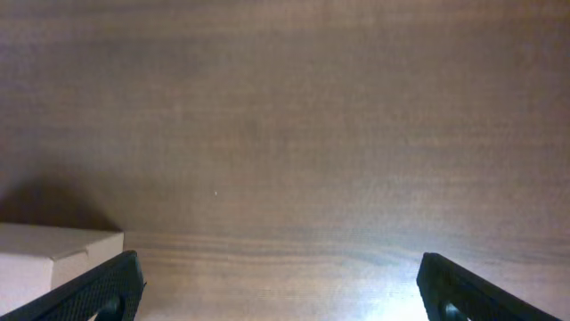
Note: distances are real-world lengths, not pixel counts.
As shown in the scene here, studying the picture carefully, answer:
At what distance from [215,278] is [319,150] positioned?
0.622 feet

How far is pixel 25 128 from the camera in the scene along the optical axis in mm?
355

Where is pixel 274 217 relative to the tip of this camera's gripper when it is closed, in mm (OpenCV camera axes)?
(-9, 31, 236)

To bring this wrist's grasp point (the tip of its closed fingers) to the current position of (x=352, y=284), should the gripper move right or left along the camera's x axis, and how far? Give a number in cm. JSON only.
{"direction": "right", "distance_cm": 7.8}

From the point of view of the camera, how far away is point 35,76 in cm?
35.7

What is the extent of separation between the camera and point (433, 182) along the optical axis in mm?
322

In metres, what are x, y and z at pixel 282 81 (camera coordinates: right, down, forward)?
(0.000, -0.091, 0.338)

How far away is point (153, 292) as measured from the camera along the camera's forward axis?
0.336 m

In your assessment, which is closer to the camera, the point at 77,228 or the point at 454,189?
the point at 454,189

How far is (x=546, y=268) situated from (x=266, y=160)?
1.075ft

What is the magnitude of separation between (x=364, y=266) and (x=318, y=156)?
13.3 cm

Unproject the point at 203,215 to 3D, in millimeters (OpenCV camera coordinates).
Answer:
(-92, 65, 336)

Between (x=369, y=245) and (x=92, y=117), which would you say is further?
(x=92, y=117)

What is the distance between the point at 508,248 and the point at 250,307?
0.294 m

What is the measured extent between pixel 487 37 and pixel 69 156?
512 mm

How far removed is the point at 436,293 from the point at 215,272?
0.291 meters

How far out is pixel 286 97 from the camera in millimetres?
336

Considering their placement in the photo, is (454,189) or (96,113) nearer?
(454,189)

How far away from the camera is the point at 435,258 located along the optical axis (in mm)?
87

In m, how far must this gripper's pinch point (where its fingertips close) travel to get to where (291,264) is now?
0.248

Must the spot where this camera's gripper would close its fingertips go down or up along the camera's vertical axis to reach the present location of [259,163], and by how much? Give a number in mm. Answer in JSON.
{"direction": "up", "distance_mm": 30}

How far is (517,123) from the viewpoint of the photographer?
0.320m

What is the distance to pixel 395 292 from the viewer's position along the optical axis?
12.58 inches

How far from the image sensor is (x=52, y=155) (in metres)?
0.351

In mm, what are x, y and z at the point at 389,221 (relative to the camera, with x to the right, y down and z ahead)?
(120, 69, 323)
